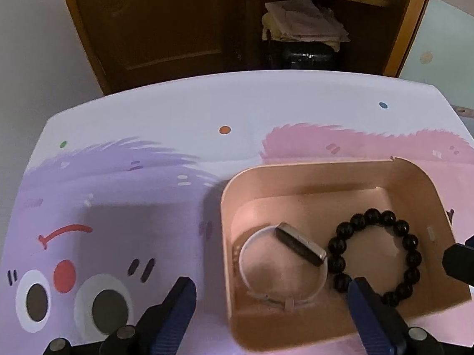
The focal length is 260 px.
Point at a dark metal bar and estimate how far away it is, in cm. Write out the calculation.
Location: (291, 266)
Endpoints: (246, 241), (317, 294)
Apparent size = √((317 - 246)² + (294 - 241)²) = 89 px
Actual size ≈ 7.1 cm
Depth = focal length · actual size / apparent size = 260 · 7.1 / 89 = 20.7 cm
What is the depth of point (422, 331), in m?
0.072
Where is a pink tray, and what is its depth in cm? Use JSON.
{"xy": [416, 192], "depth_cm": 20.8}
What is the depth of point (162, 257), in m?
0.203
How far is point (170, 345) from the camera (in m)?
0.082
